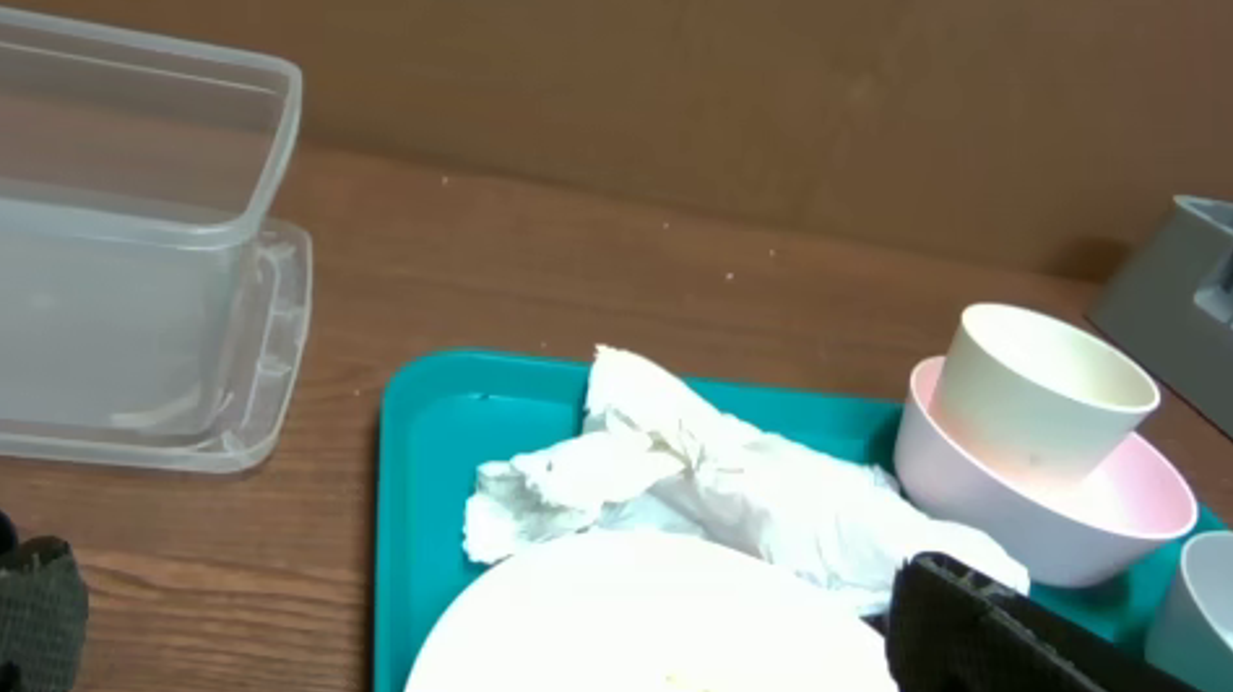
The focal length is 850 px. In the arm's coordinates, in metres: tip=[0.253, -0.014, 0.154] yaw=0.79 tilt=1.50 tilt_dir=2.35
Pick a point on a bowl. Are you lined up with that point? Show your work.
Bowl: at (1075, 529)
Going straight down, the gripper lands: below the image
Gap right in the image ≈ 0.261 m
Gap up in the image ≈ 0.171 m
Image right, in the arm's axes = (cos(yaw), sin(yaw)) = (cos(0.79), sin(0.79)) = (0.704, 0.710)
Image up, in the arm's axes = (-sin(yaw), cos(yaw)) = (-0.710, 0.704)
Move = gap right × image right + gap up × image up = 0.261 × (0.704, 0.710) + 0.171 × (-0.710, 0.704) = (0.062, 0.306) m
New position = tip + move = (0.253, -0.014) + (0.062, 0.306) = (0.315, 0.292) m
Distance to move = √(0.062² + 0.306²) = 0.312 m
Lined up (within 0.02 m)? 0.312 ≥ 0.02, so no
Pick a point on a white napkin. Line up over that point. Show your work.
White napkin: at (672, 466)
Going straight down, the gripper lands: below the image
Gap right in the image ≈ 0.106 m
Gap up in the image ≈ 0.190 m
Image right, in the arm's axes = (cos(yaw), sin(yaw)) = (cos(0.79), sin(0.79)) = (0.704, 0.710)
Image up, in the arm's axes = (-sin(yaw), cos(yaw)) = (-0.710, 0.704)
Move = gap right × image right + gap up × image up = 0.106 × (0.704, 0.710) + 0.190 × (-0.710, 0.704) = (-0.060, 0.209) m
New position = tip + move = (0.253, -0.014) + (-0.060, 0.209) = (0.193, 0.195) m
Distance to move = √((-0.060)² + 0.209²) = 0.217 m
Already lined up (within 0.02 m)? 0.217 ≥ 0.02, so no
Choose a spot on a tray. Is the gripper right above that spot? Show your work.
Tray: at (479, 404)
Going straight down, the gripper lands: below the image
Gap right in the image ≈ 0.032 m
Gap up in the image ≈ 0.243 m
Image right, in the arm's axes = (cos(yaw), sin(yaw)) = (cos(0.79), sin(0.79)) = (0.704, 0.710)
Image up, in the arm's axes = (-sin(yaw), cos(yaw)) = (-0.710, 0.704)
Move = gap right × image right + gap up × image up = 0.032 × (0.704, 0.710) + 0.243 × (-0.710, 0.704) = (-0.150, 0.194) m
New position = tip + move = (0.253, -0.014) + (-0.150, 0.194) = (0.103, 0.180) m
Distance to move = √((-0.150)² + 0.194²) = 0.245 m
Lined up (within 0.02 m)? 0.245 ≥ 0.02, so no
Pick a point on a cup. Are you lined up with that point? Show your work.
Cup: at (1047, 396)
Going straight down, the gripper lands: below the image
Gap right in the image ≈ 0.241 m
Gap up in the image ≈ 0.198 m
Image right, in the arm's axes = (cos(yaw), sin(yaw)) = (cos(0.79), sin(0.79)) = (0.704, 0.710)
Image up, in the arm's axes = (-sin(yaw), cos(yaw)) = (-0.710, 0.704)
Move = gap right × image right + gap up × image up = 0.241 × (0.704, 0.710) + 0.198 × (-0.710, 0.704) = (0.029, 0.311) m
New position = tip + move = (0.253, -0.014) + (0.029, 0.311) = (0.282, 0.297) m
Distance to move = √(0.029² + 0.311²) = 0.312 m
Lined up (within 0.02 m)? 0.312 ≥ 0.02, so no
